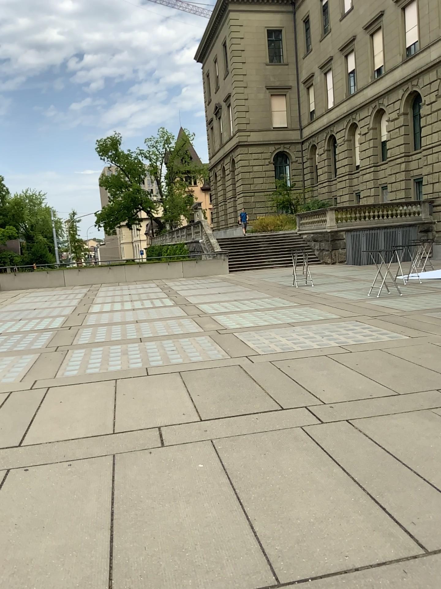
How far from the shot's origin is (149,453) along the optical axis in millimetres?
3607

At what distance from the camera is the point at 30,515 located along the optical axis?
2.86 m

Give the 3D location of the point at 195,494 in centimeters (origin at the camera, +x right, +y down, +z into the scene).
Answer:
(-16, 123, 297)

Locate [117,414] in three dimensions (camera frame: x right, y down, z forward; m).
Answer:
(-0.95, 1.10, 4.44)

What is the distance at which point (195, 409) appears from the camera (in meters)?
4.45

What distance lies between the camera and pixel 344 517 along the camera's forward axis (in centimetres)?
264

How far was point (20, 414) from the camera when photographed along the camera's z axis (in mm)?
4559

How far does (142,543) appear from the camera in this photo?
2.53 meters

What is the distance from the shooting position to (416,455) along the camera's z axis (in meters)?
3.33

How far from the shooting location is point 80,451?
3.73 metres

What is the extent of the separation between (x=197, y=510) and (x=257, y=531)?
40cm

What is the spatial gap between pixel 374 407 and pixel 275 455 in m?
1.27

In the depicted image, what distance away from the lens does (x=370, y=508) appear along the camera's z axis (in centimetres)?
271

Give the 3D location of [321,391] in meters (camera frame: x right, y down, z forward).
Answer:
(0.98, 0.96, 4.77)
